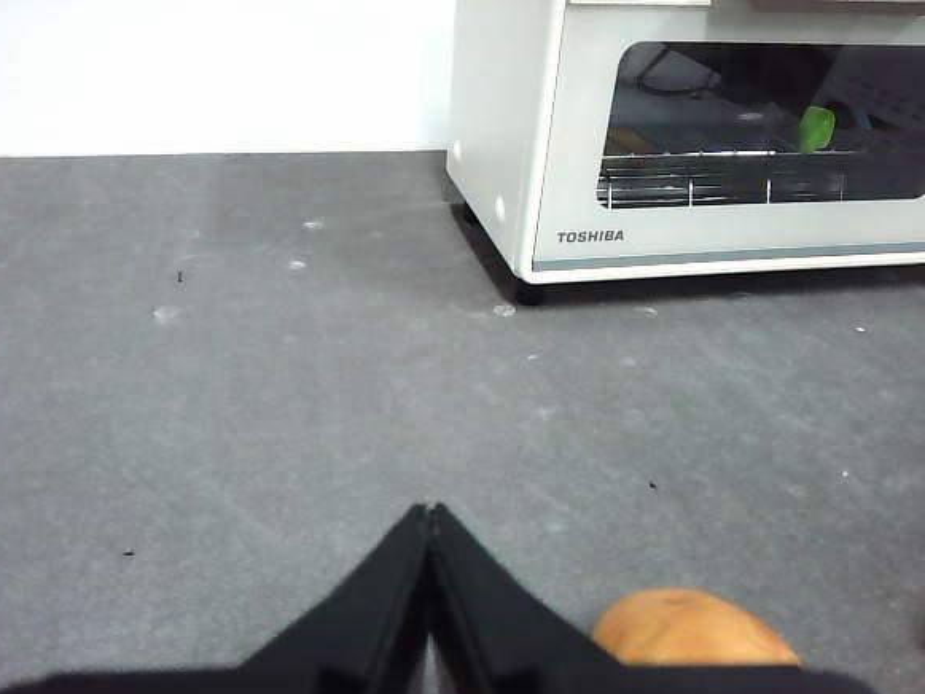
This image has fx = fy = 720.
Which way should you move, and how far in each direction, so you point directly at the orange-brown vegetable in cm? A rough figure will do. Right 7 cm, down 5 cm
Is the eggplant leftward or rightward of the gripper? Right
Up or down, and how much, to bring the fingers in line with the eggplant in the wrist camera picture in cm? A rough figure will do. Up 6 cm
